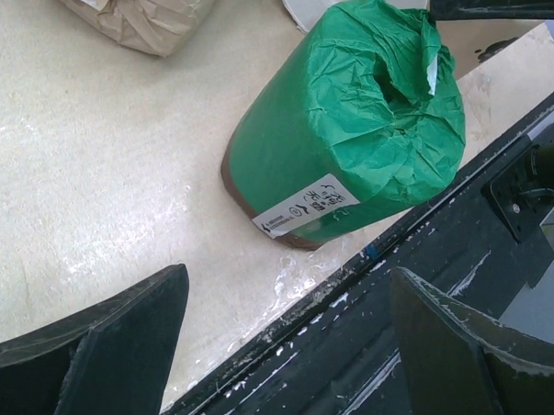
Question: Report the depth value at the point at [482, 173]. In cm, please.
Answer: About 39.1 centimeters from the camera.

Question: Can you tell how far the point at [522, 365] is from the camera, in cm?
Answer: That's 5.8 centimeters.

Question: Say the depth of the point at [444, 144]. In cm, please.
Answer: It's about 20.0 centimeters away.

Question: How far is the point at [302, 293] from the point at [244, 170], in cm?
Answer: ~9.9 centimeters

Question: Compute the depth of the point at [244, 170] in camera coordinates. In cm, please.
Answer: I'd estimate 23.3 centimeters.

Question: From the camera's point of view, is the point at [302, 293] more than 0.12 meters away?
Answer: yes

